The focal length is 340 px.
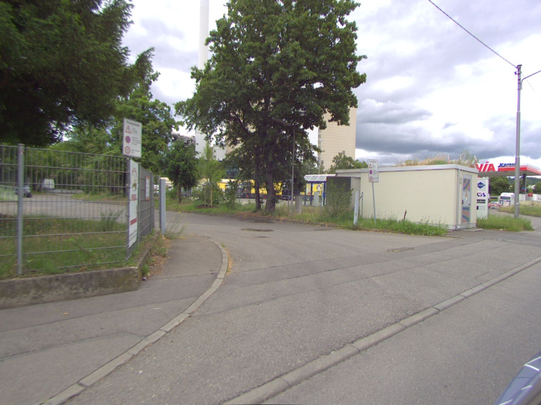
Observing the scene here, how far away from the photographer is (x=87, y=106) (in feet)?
21.0

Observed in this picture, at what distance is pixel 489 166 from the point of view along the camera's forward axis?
141 feet

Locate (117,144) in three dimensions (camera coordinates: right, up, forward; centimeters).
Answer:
(-1547, 570, 3371)

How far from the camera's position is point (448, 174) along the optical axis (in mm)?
15079

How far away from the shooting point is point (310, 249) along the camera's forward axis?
8.75 meters

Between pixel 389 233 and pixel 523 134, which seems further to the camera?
pixel 523 134

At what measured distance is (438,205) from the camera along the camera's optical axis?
15.4 m

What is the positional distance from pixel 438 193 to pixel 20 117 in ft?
51.2

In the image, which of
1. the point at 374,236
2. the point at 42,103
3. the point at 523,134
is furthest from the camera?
the point at 523,134

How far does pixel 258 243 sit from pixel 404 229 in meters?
7.63

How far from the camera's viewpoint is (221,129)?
73.8 feet

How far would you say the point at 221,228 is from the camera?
12801 millimetres

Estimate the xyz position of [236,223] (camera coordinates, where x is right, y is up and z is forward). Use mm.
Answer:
(-1576, -938, 15693)

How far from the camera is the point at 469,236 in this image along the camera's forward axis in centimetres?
1304

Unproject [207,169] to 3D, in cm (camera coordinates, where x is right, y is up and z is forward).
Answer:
(-480, 239, 2525)

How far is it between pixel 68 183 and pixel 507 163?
49094 millimetres

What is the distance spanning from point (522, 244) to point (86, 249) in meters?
12.9

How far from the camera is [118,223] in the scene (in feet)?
28.8

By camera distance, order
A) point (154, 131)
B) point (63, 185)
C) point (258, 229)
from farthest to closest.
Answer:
point (154, 131) → point (258, 229) → point (63, 185)

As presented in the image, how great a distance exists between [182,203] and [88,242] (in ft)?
75.0

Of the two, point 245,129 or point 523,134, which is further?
point 245,129

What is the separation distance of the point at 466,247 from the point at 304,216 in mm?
8637

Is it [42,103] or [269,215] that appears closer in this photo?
[42,103]
